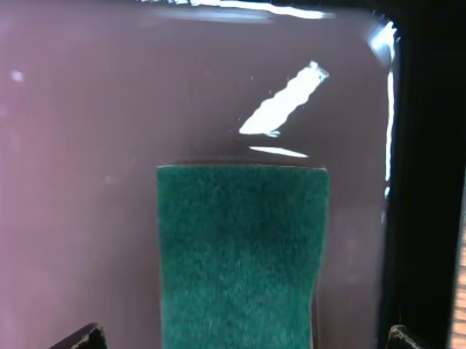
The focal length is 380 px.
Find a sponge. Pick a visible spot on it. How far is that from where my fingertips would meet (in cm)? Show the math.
Where the fingertips would meet: at (243, 345), depth ~ 9.5 cm
Sponge: at (241, 212), depth ~ 11.9 cm
Forward = object depth - fingertip depth = 11.9 - 9.5 = 2.4 cm
Right of the fingertips ~ -0.1 cm
Down from the fingertips ~ -3.3 cm
Distance = sqrt(forward**2 + right**2 + down**2) = sqrt(2.4**2 + (-0.1)**2 + (-3.3)**2) = 4.1 cm
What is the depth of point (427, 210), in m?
0.12
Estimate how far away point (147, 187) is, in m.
0.15
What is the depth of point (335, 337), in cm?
15.3
